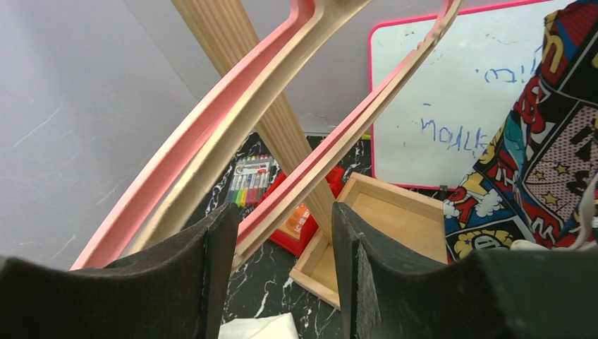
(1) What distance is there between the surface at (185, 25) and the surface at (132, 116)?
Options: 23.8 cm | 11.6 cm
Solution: 23.8 cm
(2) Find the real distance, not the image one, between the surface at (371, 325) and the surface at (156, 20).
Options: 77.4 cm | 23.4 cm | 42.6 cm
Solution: 77.4 cm
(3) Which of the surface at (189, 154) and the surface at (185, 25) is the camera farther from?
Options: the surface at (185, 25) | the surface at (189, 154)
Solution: the surface at (185, 25)
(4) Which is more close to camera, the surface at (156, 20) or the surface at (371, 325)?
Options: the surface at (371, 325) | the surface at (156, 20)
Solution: the surface at (371, 325)
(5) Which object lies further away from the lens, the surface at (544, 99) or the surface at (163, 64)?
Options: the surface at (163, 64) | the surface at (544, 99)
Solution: the surface at (163, 64)
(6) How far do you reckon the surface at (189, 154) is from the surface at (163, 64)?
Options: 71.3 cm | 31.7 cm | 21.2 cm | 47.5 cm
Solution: 71.3 cm
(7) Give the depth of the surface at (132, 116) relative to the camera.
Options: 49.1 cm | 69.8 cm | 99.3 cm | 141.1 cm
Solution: 69.8 cm
